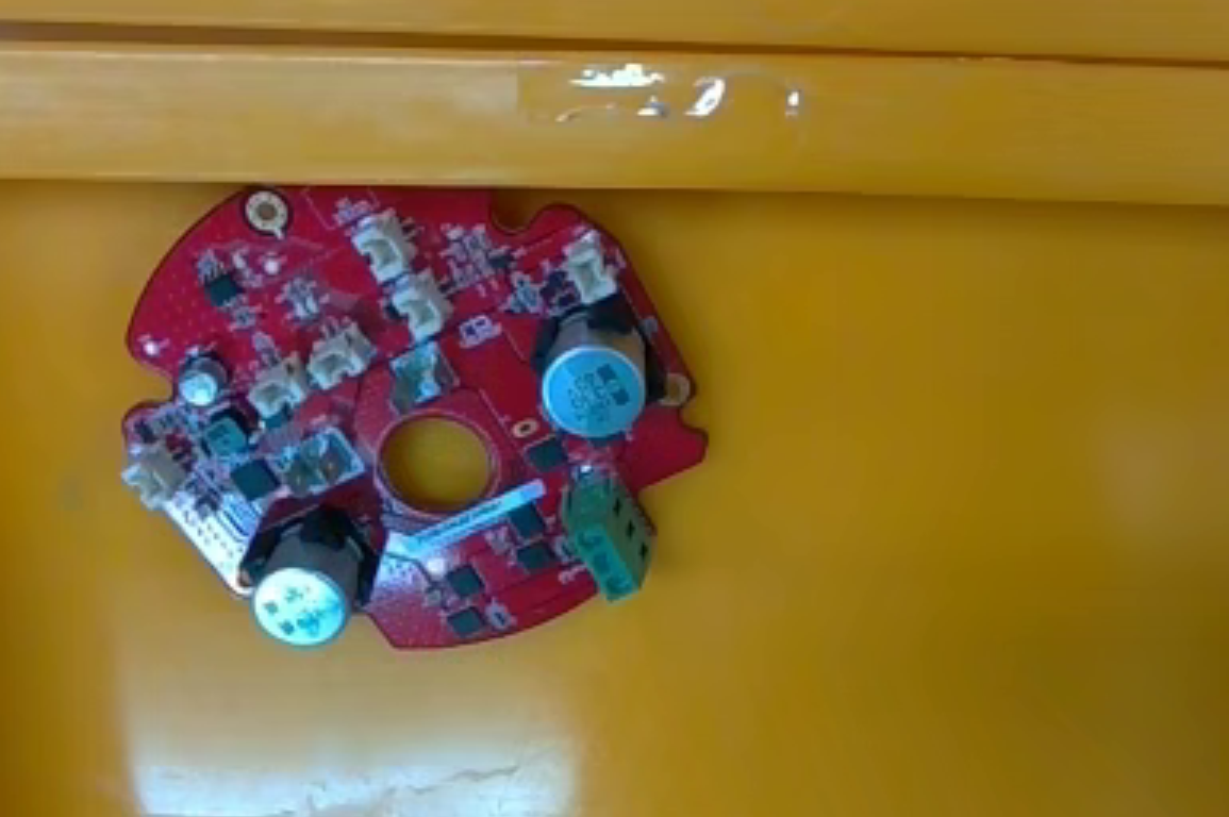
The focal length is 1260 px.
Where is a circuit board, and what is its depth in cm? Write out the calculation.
Location: (282, 355)
Edge pixels: (129, 418), (681, 418)
Size in the image = 681 - 129 = 552 px
Real size ≈ 9.2 cm
Distance from the camera = focal length × real size / size in the image = 1260 × 9.2 / 552 = 21.0 cm
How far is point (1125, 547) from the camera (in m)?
0.230
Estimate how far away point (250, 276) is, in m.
0.197
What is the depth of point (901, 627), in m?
0.236
